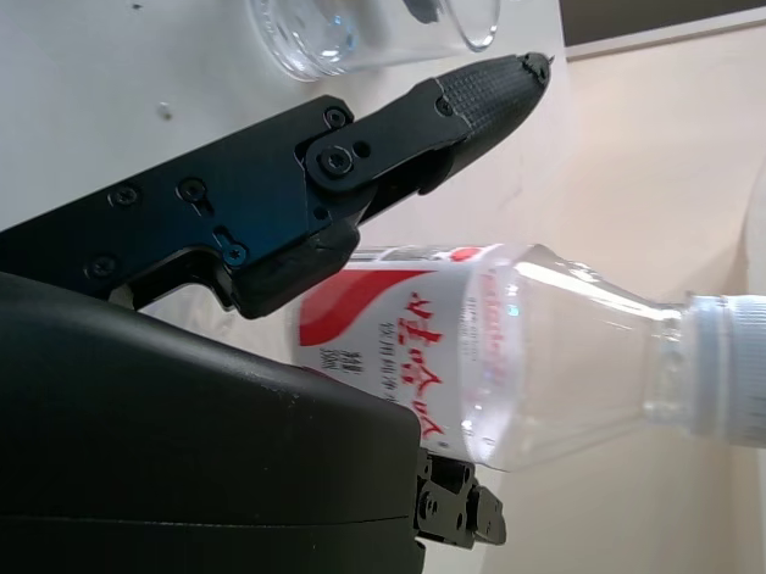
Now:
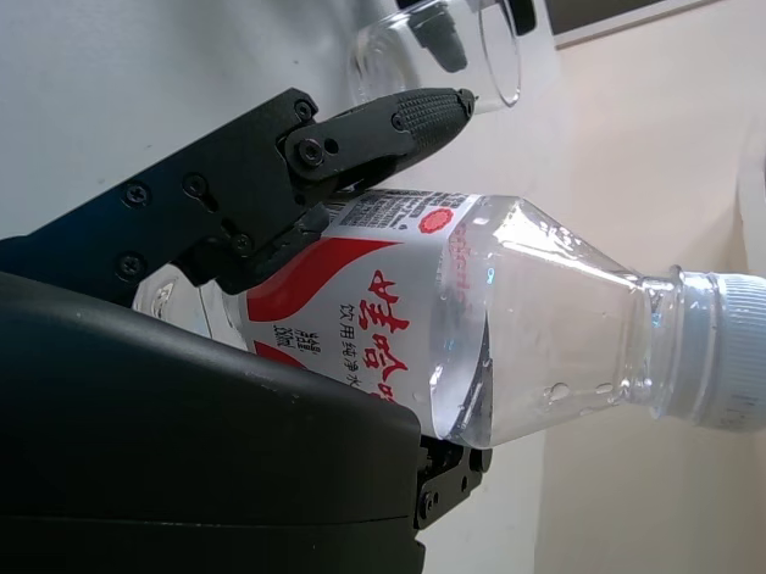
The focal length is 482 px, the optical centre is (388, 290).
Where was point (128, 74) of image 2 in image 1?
out of view
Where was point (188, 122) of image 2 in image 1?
out of view
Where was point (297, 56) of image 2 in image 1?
out of view
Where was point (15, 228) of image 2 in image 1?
out of view
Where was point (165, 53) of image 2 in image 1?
out of view
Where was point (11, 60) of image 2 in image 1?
out of view
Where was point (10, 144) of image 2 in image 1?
out of view
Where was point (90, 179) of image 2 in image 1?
out of view
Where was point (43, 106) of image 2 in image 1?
out of view
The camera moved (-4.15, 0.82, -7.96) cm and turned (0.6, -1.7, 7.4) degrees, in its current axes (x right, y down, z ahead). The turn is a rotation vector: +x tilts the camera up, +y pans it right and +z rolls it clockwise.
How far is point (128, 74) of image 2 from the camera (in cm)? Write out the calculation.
Same point in image 1: out of view, so can't triangulate
Depth ≈ 16.3 cm
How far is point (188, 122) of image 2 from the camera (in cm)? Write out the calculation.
Same point in image 1: out of view, so can't triangulate
Depth ≈ 18.2 cm
